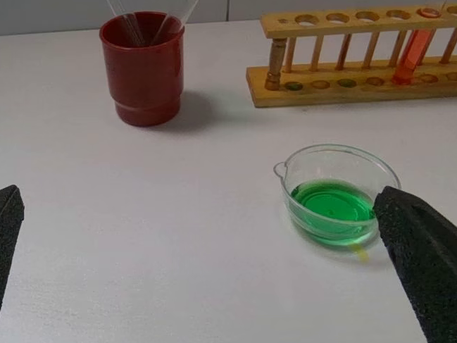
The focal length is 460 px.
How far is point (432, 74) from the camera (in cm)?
49.4
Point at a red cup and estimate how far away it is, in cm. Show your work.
Location: (142, 67)
Opposite edges: (106, 70), (182, 71)
Span in the image = sqrt((182 - 106)^2 + (71 - 70)^2) = 76 px
Physical span: about 7.3 cm
Depth = focal length * physical span / span in the image = 460 * 7.3 / 76 = 44.2 cm
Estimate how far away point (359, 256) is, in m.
0.347
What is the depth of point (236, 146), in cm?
44.3
